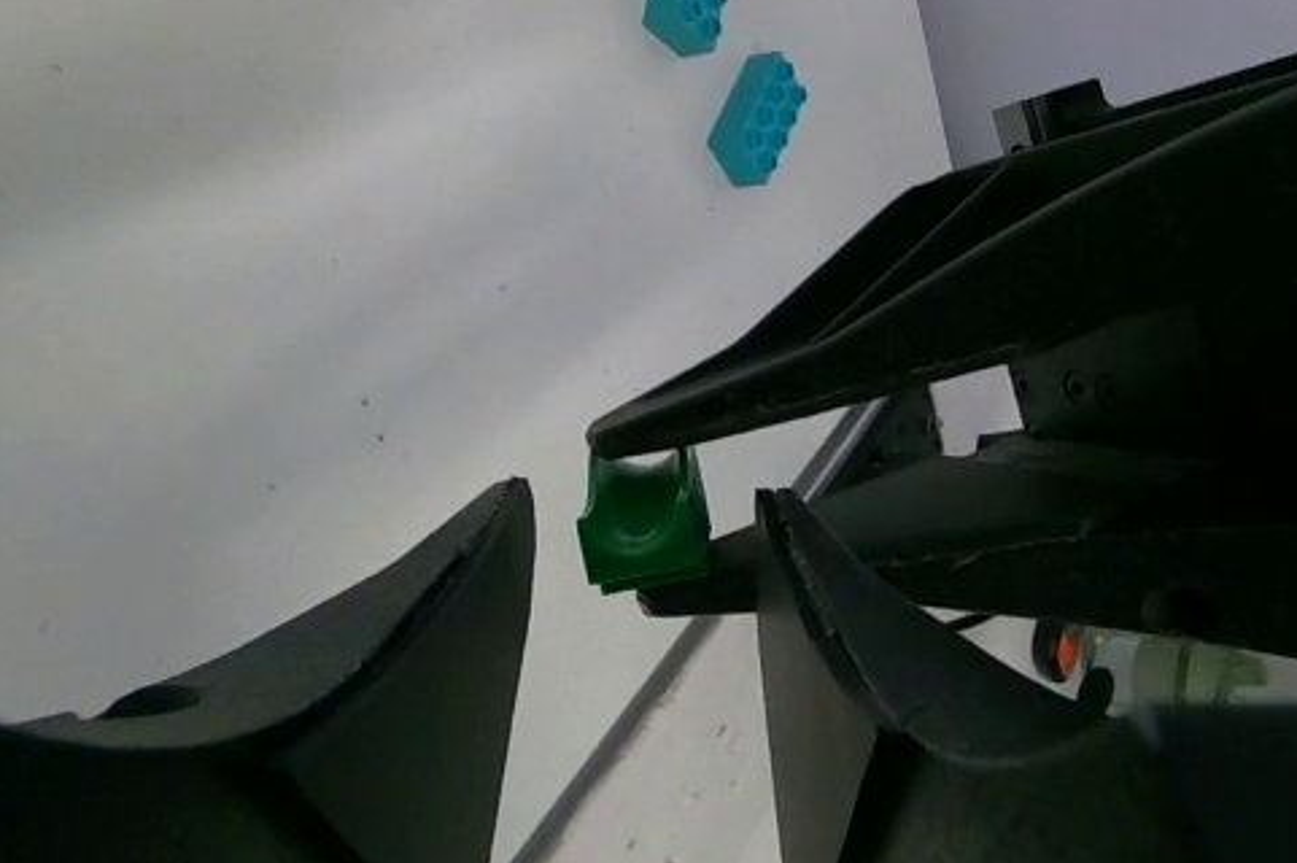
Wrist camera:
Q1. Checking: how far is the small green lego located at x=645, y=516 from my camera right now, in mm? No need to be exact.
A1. 150 mm

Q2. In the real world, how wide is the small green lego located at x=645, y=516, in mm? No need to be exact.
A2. 18 mm

